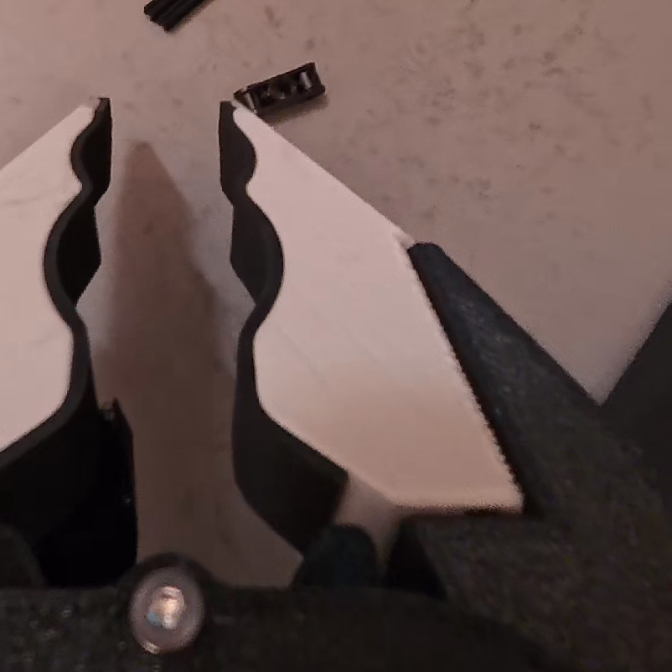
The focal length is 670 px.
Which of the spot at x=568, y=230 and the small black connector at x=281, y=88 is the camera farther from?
The spot at x=568, y=230.
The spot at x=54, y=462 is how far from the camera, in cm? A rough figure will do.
7 centimeters.
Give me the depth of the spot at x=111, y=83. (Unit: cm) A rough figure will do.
16 centimeters.
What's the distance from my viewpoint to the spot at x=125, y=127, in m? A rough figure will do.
0.16 meters.
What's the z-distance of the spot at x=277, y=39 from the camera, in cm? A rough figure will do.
17 centimeters.
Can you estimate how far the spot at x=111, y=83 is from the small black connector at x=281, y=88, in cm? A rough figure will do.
4 centimeters.
